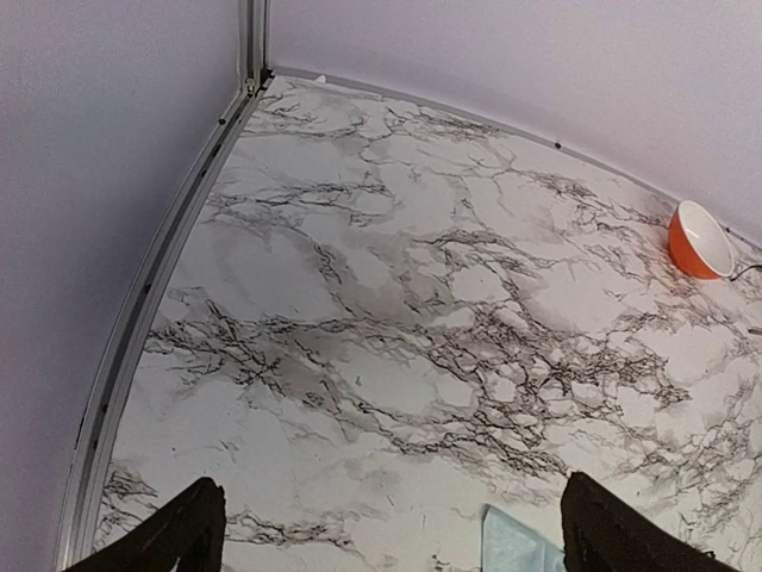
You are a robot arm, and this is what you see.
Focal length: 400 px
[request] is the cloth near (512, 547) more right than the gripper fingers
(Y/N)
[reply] Y
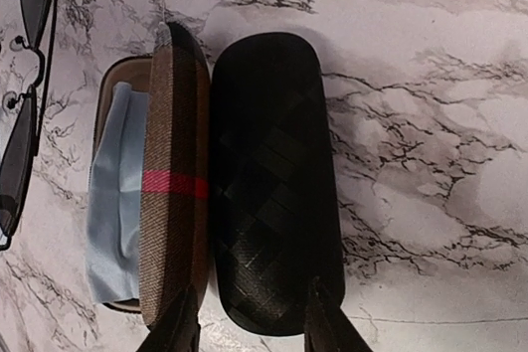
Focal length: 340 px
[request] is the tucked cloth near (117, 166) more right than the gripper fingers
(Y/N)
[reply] N
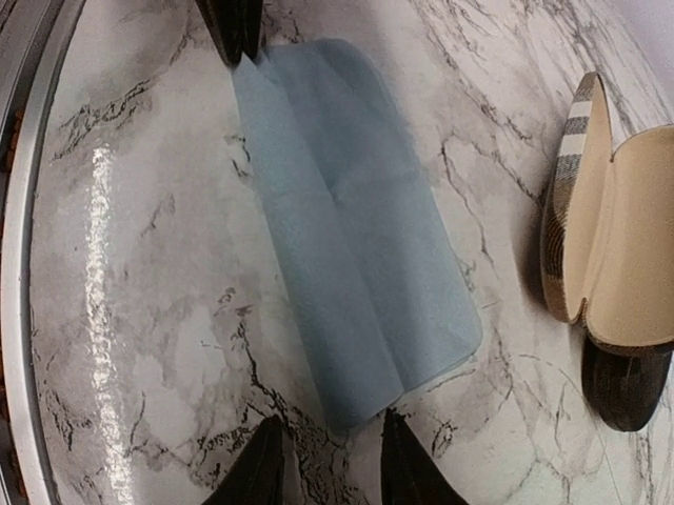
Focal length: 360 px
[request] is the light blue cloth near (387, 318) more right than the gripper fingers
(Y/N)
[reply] Y
